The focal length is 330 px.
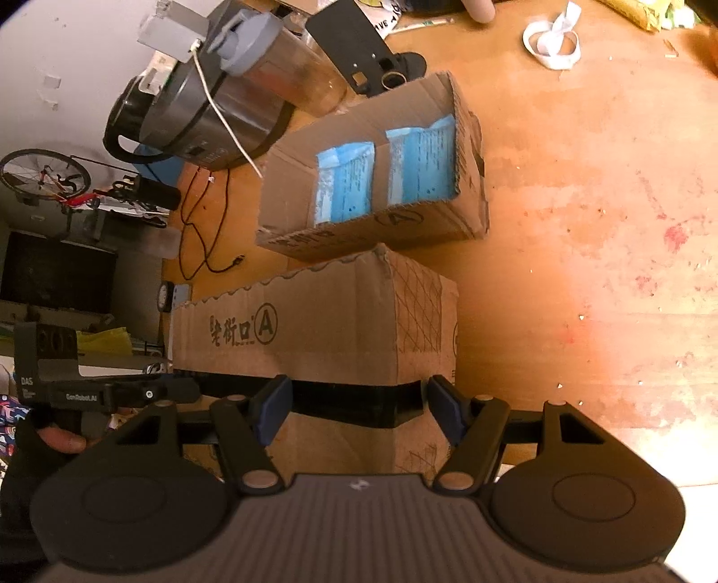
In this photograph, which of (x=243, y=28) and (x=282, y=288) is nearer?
(x=282, y=288)

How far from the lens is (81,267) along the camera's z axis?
343.8 cm

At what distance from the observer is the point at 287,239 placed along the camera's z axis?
0.310 m

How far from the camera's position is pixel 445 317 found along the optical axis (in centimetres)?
15.7

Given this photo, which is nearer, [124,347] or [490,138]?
[490,138]

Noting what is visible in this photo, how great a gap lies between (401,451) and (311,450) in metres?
0.041

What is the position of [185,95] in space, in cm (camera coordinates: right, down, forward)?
(-21.9, -26.4, 32.5)

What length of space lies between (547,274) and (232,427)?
0.246 m

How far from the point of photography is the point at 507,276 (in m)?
0.252

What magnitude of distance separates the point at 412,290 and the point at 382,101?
23.4 cm

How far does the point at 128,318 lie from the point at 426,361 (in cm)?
432.6

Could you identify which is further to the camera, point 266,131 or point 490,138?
point 266,131

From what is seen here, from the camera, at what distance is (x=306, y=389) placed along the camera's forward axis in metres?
0.136

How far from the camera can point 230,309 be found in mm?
181

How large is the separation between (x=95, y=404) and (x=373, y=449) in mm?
190

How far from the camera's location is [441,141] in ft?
0.901

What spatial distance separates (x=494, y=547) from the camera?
1.44 inches

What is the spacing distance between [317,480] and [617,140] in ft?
1.053

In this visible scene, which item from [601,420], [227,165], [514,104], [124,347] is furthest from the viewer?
[124,347]

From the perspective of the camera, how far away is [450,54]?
308 millimetres

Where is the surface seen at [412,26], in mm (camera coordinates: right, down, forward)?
(79, -387, 346)

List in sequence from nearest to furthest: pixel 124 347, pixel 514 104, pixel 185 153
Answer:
pixel 514 104, pixel 185 153, pixel 124 347

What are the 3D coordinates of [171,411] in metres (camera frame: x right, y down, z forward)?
(-0.051, 0.031, 0.079)
